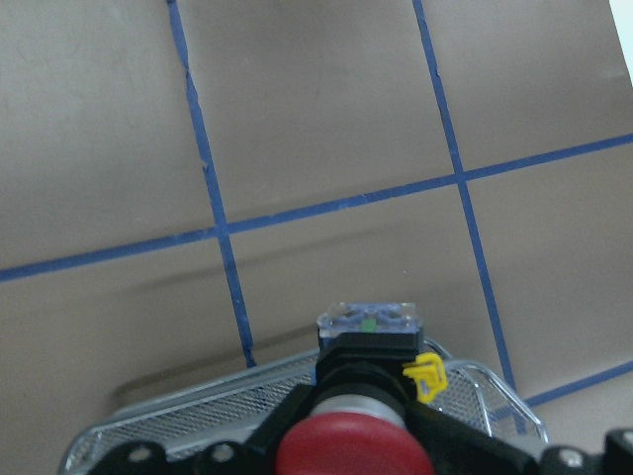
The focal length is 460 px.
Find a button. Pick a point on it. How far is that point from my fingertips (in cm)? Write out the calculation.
Where the fingertips would meet: at (352, 406), depth ≈ 16.0 cm
Button: at (352, 442), depth ≈ 11.2 cm
Forward = object depth − fingertip depth = 11.2 − 16.0 = -4.8 cm
Right of the fingertips ≈ -0.3 cm
Down from the fingertips ≈ -0.9 cm
Total distance = √(forward² + right² + down²) = √((-4.8)² + (-0.3)² + (-0.9)²) = 4.9 cm
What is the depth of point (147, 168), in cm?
37.8
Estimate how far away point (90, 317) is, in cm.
36.1
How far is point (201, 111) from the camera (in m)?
0.392
